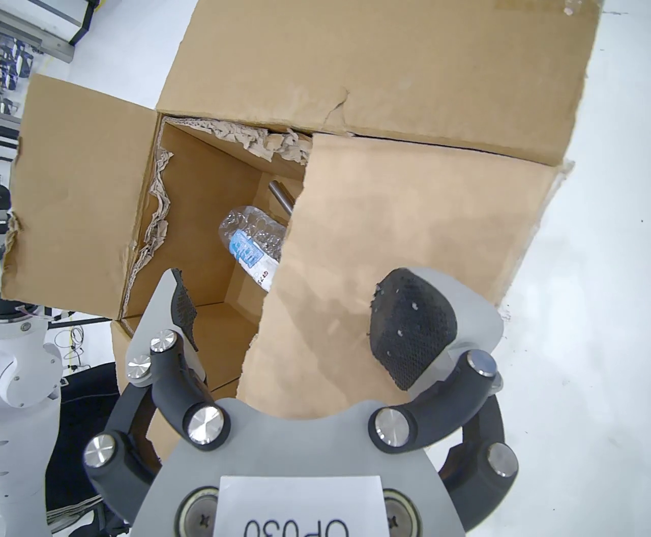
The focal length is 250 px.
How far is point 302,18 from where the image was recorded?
0.145 m

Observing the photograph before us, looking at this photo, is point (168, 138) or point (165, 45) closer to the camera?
point (168, 138)

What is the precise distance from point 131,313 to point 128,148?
0.185 meters

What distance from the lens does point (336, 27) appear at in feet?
0.441

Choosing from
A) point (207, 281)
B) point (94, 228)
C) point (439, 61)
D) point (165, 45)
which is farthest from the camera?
point (165, 45)

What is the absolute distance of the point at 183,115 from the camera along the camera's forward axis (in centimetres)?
21.4

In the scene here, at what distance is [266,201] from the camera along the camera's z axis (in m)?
0.364

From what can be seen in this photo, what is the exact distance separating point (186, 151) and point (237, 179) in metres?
0.078

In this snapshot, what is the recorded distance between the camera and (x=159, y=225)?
27.0cm

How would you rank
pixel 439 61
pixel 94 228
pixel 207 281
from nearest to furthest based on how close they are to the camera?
pixel 439 61 → pixel 94 228 → pixel 207 281

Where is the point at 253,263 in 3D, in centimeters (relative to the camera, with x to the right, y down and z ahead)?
(-7.4, 0.2, 29.8)

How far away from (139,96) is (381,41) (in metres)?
2.583

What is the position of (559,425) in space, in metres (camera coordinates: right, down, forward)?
(0.231, 0.152, 0.199)

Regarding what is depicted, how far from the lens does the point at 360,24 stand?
0.127 m

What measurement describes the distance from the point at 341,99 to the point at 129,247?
0.852 feet

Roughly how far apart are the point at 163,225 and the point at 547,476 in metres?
0.474

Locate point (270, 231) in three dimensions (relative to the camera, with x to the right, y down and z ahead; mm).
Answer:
(-54, -38, 307)

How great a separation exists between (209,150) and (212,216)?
8.2 centimetres

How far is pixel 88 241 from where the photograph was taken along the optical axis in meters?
0.243

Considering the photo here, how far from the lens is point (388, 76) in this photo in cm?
12.1

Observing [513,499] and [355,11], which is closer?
[355,11]

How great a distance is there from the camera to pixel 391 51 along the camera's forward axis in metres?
0.120

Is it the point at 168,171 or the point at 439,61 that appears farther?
the point at 168,171
